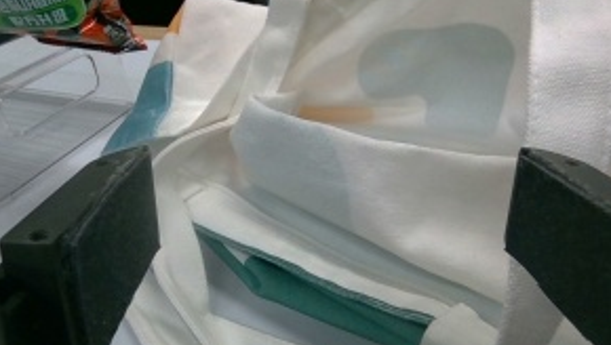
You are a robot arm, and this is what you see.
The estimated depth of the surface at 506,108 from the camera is 29 centimeters.
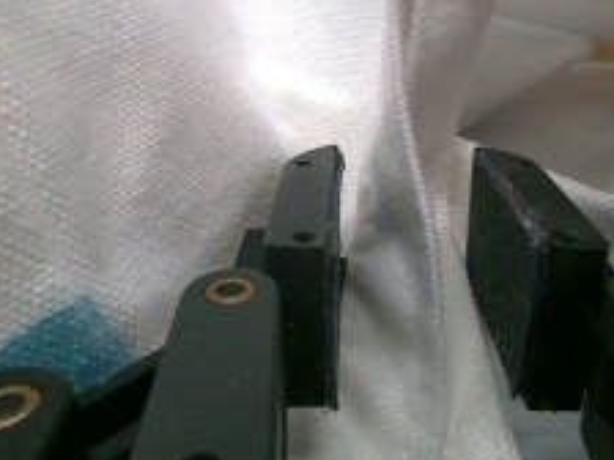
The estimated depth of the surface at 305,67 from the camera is 15 centimeters.
